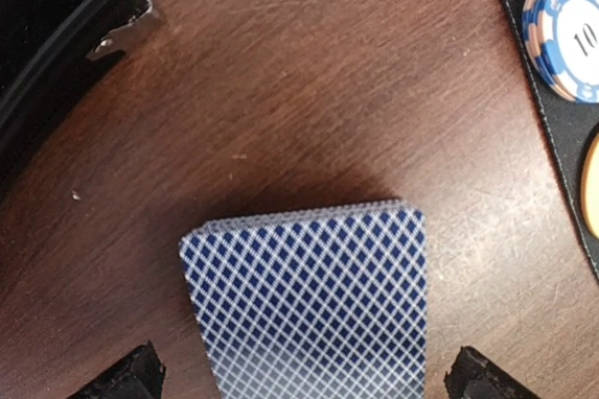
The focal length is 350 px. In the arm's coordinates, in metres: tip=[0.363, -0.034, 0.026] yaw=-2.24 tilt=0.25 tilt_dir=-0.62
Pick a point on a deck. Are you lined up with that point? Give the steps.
Deck: at (315, 315)
Spot straight below the gripper: (304, 372)
Error right in the image ≈ 0.002 m
Error up in the image ≈ 0.021 m
Image right, in the arm's axes = (cos(yaw), sin(yaw)) = (cos(-2.24), sin(-2.24)) = (-0.620, -0.784)
Image up, in the arm's axes = (-sin(yaw), cos(yaw)) = (0.784, -0.620)
Move = error right × image right + error up × image up = 0.002 × (-0.620, -0.784) + 0.021 × (0.784, -0.620) = (0.015, -0.015) m
New position = tip + move = (0.363, -0.034) + (0.015, -0.015) = (0.378, -0.049) m
Length of the move = √(0.015² + (-0.015)²) = 0.021 m
Lined up (within 0.02 m)? 0.021 ≥ 0.02, so no
